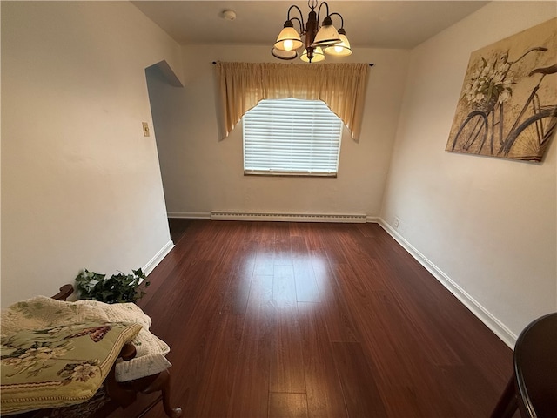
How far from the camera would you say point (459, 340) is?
1511 mm

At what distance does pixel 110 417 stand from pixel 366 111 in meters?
3.65

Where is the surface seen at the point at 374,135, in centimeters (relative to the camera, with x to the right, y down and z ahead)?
(136, -104, 306)

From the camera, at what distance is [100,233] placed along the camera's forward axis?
1562 mm

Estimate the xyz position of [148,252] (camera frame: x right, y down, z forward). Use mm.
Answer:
(-1317, 436, 2189)

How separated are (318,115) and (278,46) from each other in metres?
1.72

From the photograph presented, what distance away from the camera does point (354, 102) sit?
9.36 feet

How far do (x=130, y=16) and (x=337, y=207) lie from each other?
313cm

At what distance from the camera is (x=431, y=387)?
47.9 inches

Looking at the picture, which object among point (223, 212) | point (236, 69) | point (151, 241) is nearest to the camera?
point (151, 241)

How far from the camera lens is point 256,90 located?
2.82 m

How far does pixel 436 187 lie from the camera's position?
2246 mm

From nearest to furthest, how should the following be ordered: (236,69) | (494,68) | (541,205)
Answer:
(541,205) → (494,68) → (236,69)

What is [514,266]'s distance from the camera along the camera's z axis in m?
1.48

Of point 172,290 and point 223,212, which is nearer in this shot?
point 172,290

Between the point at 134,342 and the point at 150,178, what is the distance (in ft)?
5.69

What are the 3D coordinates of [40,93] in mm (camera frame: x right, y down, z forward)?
(-1244, -603, 1130)

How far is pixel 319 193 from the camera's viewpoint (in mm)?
3340

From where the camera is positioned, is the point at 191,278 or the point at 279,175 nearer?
the point at 191,278

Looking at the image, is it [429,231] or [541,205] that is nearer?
[541,205]

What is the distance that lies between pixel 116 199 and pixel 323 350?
1888 mm

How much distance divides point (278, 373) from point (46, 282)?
1390 millimetres

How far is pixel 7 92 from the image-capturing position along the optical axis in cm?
99
